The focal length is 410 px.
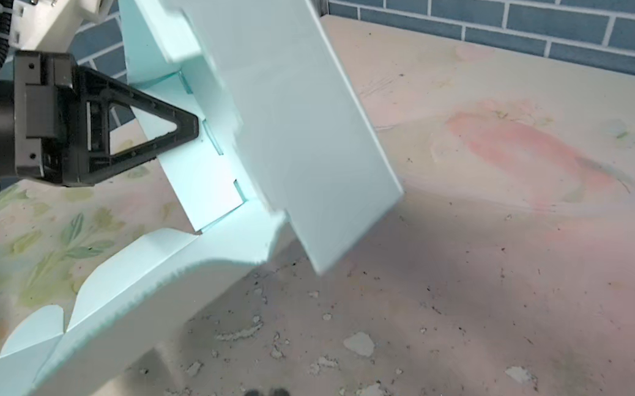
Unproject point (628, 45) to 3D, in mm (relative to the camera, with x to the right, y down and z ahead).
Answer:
(373, -178, 556)

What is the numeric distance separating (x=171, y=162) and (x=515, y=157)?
0.347 meters

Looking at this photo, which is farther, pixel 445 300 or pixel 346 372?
pixel 445 300

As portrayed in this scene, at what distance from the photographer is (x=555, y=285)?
0.342 m

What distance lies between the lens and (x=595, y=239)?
14.58 inches

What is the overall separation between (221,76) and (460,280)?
1.000 feet

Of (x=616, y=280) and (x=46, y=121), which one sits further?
(x=616, y=280)

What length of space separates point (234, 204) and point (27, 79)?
143 millimetres

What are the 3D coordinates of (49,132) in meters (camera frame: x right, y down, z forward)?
(-0.146, -0.033, 0.204)

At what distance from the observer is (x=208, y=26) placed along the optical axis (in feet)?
0.297

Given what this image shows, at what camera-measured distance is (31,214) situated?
0.469m

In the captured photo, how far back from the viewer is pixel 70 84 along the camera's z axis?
0.212 meters

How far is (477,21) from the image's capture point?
2.188 ft

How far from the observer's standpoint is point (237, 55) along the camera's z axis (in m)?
0.094

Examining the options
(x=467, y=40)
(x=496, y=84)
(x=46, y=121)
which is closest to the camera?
(x=46, y=121)

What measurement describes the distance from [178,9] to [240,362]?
27.8cm

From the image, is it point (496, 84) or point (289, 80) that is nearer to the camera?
point (289, 80)

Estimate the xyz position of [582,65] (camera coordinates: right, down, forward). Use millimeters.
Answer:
(325, -158, 564)

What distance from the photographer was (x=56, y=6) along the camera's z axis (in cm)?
23.1

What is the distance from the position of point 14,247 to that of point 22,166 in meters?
0.309

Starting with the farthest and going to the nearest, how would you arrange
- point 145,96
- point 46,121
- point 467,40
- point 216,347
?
point 467,40 > point 216,347 > point 145,96 > point 46,121

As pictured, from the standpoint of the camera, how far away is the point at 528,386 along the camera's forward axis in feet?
0.957

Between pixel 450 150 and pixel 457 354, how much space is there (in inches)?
8.93
